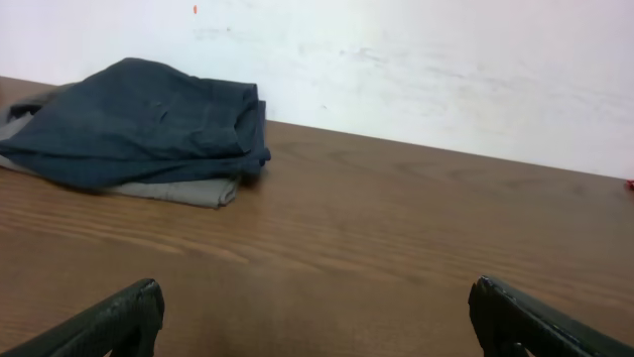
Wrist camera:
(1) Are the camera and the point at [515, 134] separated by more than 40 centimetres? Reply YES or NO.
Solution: YES.
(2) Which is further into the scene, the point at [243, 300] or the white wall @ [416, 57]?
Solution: The white wall @ [416, 57] sits farther back.
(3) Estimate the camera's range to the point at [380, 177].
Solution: I'd estimate 50.0 centimetres.
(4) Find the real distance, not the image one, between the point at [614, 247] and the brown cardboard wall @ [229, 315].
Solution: I don't see a brown cardboard wall.
